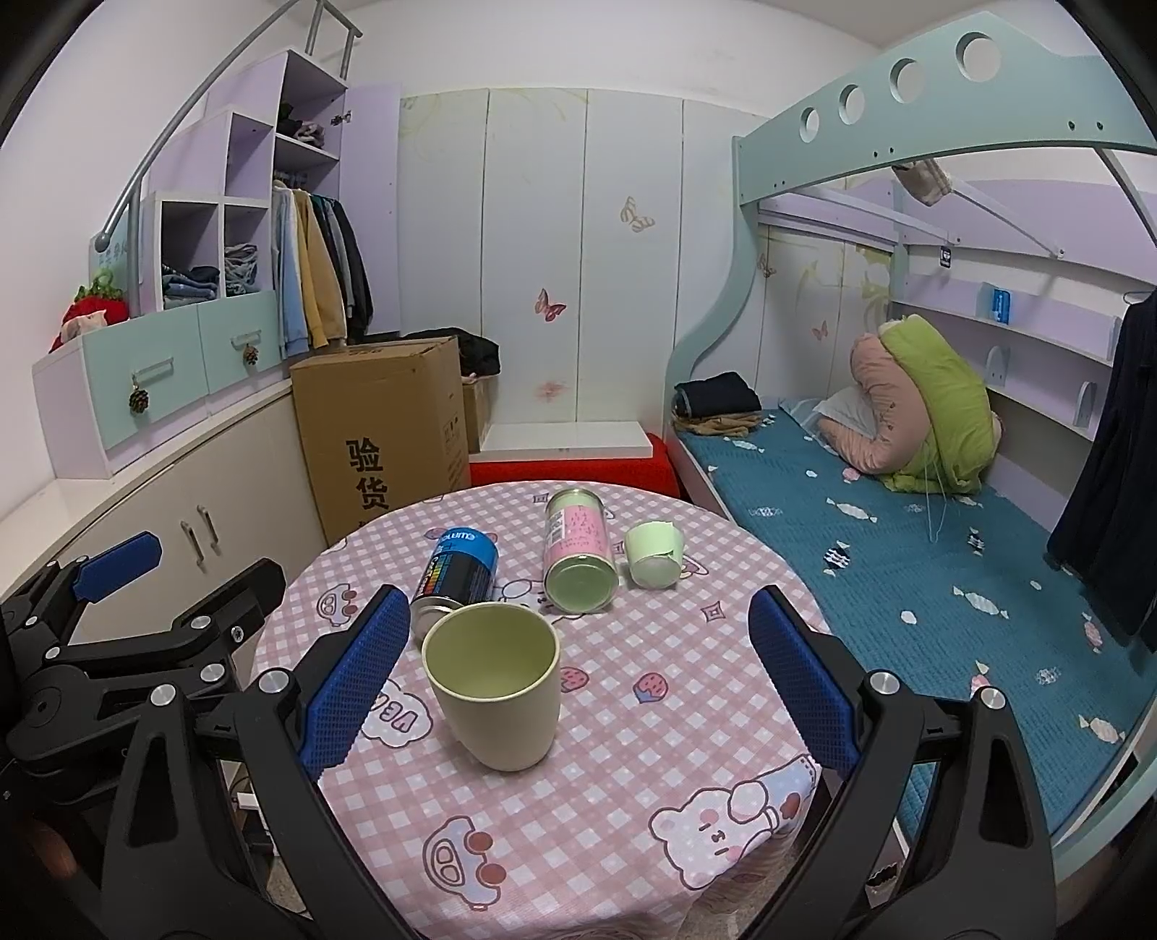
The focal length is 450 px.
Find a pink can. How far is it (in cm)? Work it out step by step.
Position in the image: (580, 579)
Endpoints: (544, 550), (610, 550)
Size in the image = 610 − 544 = 66 px
Physical size ≈ 6.1 cm
Distance = focal length × physical size ÷ size in the image = 450 × 6.1 ÷ 66 = 41.6 cm
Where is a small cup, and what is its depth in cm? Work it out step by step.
Position in the image: (652, 547)
Endpoints: (654, 520), (654, 588)
Size in the image = 588 − 520 = 68 px
Physical size ≈ 6.9 cm
Distance = focal length × physical size ÷ size in the image = 450 × 6.9 ÷ 68 = 45.7 cm
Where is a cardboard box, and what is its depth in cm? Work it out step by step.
Position in the image: (476, 392)
Endpoints: (479, 377), (479, 450)
Size in the image = 450 − 377 = 73 px
Physical size ≈ 27.1 cm
Distance = focal length × physical size ÷ size in the image = 450 × 27.1 ÷ 73 = 167.1 cm
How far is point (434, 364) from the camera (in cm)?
113.9
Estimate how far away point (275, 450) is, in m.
1.024
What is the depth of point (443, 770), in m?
0.248
